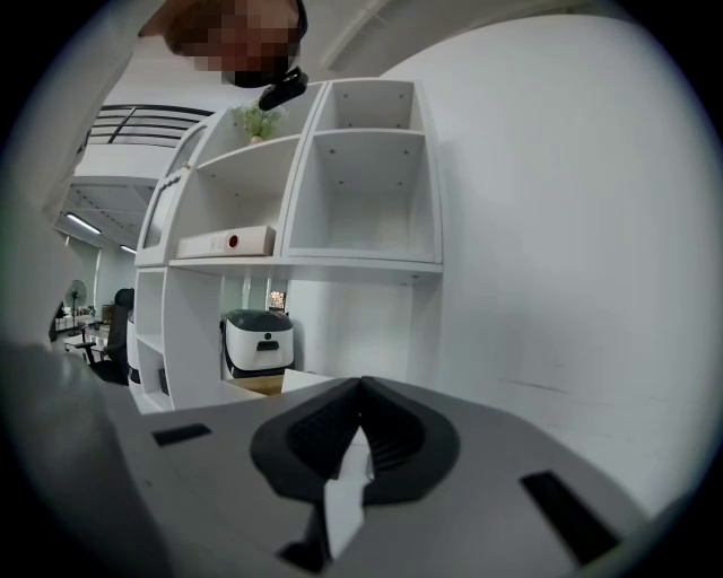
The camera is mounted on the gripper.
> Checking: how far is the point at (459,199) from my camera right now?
25.2 cm
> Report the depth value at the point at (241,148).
32.7 cm
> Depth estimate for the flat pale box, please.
29.3 cm
